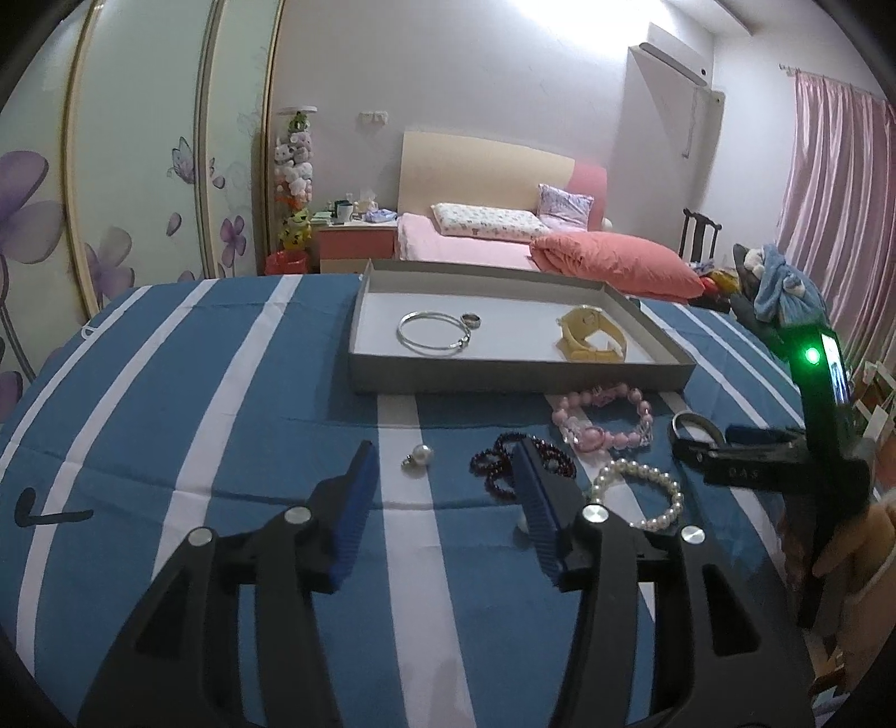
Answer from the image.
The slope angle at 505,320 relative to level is 2 degrees.
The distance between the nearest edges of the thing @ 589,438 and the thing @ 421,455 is 9 centimetres.
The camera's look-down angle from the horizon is 35 degrees.
